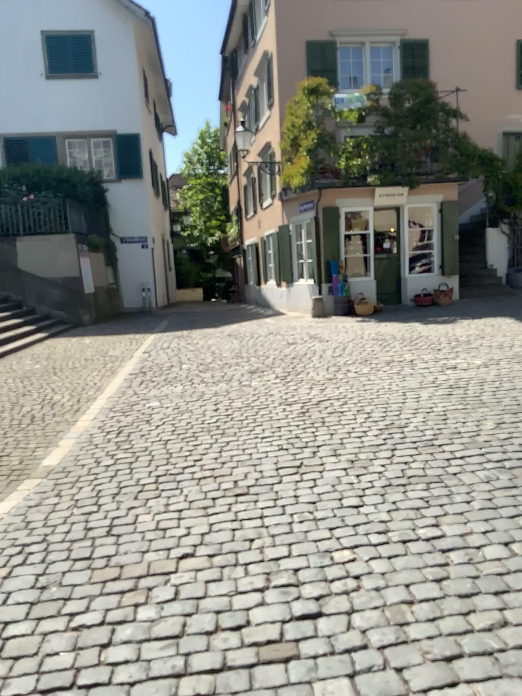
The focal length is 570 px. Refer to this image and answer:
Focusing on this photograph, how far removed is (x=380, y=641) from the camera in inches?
88.5

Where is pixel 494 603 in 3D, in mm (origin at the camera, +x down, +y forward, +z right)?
(1090, 2414, 985)

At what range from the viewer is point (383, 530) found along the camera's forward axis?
315 cm

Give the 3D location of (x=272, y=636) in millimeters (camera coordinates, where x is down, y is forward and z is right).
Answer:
(1190, 2338, 40)

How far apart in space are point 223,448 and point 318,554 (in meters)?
1.86

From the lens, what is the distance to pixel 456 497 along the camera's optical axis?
3.46 m

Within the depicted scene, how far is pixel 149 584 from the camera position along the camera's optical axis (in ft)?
9.21

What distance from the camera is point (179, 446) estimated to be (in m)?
4.82

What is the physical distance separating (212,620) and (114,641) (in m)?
0.42

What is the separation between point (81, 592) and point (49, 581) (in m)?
0.26

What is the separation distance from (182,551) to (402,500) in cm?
137

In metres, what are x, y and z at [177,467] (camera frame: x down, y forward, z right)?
(0.93, 4.37, -0.65)

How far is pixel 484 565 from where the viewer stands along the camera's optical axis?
2.71 metres

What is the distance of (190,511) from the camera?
3.59 m

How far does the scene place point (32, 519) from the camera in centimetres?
370

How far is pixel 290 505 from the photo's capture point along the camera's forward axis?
357 cm
